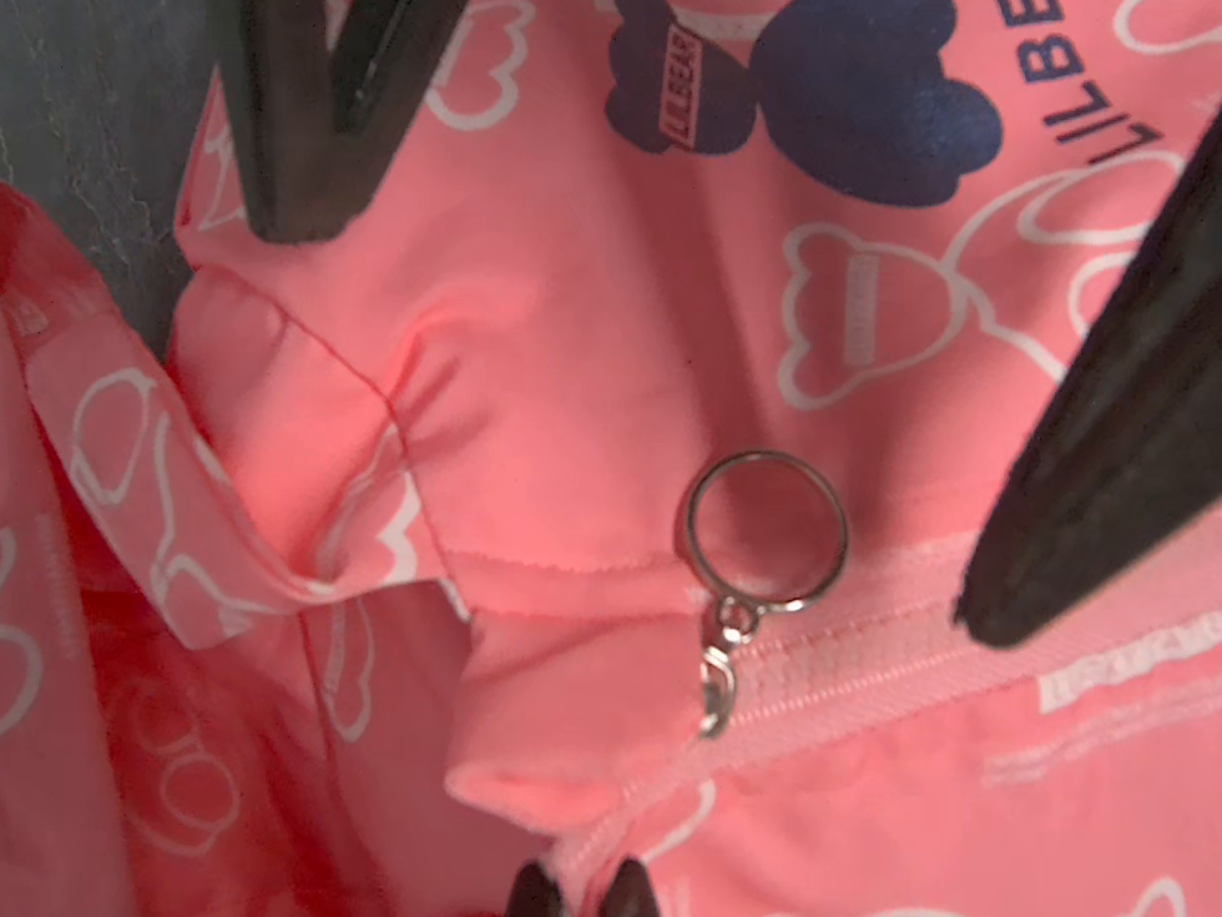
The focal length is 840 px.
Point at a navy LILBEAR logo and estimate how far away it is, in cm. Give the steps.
Location: (852, 90)
Edges: (613, 68), (987, 97)
Size in pixels = √((987 − 613)² + (97 − 68)²) = 375 px
Real size ≈ 6.9 cm
Depth = focal length × real size / size in pixels = 840 × 6.9 / 375 = 15.5 cm
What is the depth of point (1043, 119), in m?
0.15
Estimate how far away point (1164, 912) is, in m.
0.13
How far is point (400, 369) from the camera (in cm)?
13.5
